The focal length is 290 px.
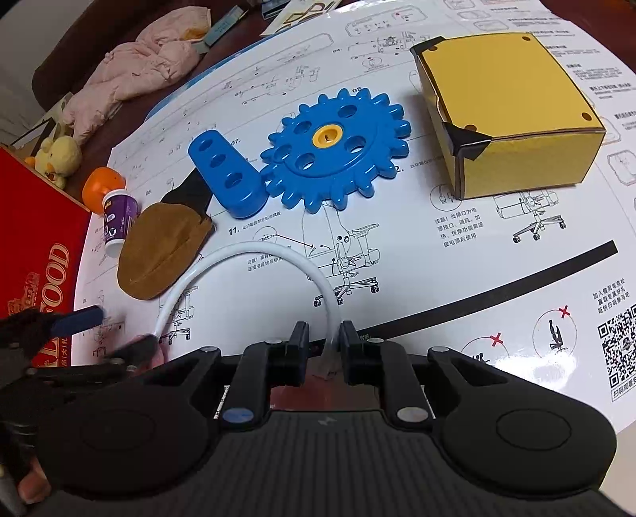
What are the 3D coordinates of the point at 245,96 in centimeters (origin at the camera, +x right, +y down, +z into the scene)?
(-9.7, -19.4, 31.1)

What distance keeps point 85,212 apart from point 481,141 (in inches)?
20.45

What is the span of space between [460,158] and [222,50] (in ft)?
2.186

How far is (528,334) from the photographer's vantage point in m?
0.132

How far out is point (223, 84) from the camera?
350mm

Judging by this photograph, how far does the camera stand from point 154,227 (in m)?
0.234

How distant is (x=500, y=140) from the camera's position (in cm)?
12.0

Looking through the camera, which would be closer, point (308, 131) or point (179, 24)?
point (308, 131)

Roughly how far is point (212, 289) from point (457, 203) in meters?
0.186

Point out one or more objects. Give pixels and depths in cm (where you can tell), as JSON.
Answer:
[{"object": "white cable", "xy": [248, 248]}, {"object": "blue gear", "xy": [338, 151], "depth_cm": 20.5}, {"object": "yellow box", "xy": [504, 115], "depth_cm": 12.1}, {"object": "big white instruction sheet", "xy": [456, 254], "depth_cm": 16.3}]

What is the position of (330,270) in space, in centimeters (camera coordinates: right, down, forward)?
(0.3, 0.8, 18.8)

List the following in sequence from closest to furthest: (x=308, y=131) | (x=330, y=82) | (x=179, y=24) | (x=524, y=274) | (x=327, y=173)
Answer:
(x=524, y=274)
(x=327, y=173)
(x=308, y=131)
(x=330, y=82)
(x=179, y=24)

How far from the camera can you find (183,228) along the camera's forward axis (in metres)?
0.225

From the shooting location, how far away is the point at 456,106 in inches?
5.34

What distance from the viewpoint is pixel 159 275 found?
0.219 m

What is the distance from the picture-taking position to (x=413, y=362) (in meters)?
0.089

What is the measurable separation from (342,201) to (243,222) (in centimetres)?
8.6

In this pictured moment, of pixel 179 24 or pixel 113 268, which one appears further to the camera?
pixel 179 24
